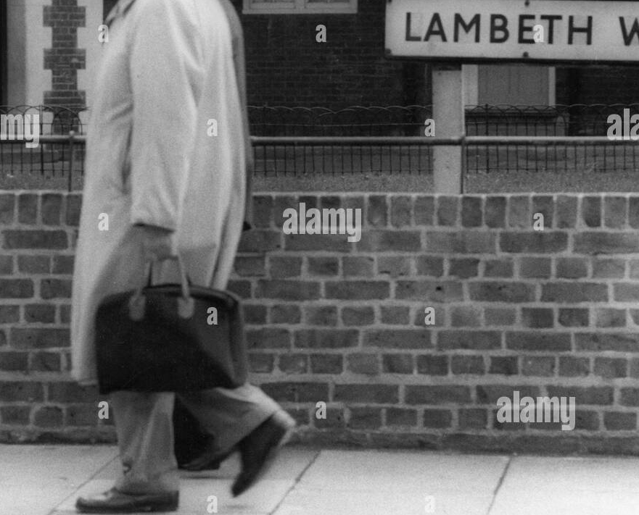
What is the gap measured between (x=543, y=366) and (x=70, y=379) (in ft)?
6.55

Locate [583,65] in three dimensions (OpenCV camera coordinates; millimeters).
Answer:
(1162, -846, 7326)

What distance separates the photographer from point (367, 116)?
60.0ft

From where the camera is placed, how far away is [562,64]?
7.17 m

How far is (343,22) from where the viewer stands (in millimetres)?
18482

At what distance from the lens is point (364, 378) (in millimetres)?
7004

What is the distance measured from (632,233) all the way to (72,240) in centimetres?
235

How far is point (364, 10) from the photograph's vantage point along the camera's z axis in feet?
60.4

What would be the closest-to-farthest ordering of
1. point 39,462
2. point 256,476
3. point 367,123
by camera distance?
1. point 256,476
2. point 39,462
3. point 367,123

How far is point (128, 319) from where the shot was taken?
542 centimetres

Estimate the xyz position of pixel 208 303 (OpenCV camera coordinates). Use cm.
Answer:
(-37, 15, 549)

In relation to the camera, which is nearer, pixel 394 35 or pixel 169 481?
pixel 169 481

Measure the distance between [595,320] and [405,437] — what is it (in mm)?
933

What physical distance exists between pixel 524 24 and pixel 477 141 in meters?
0.59

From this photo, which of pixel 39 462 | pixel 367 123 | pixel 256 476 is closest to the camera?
pixel 256 476

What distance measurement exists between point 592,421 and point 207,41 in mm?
2442

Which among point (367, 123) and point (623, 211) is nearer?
point (623, 211)

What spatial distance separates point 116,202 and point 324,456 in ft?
5.95

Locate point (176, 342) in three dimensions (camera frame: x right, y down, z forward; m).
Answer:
(-0.47, 0.28, 5.42)

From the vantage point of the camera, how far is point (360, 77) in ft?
60.4

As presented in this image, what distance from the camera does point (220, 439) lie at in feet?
18.7

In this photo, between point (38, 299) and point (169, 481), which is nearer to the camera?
point (169, 481)

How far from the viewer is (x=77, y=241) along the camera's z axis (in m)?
6.97
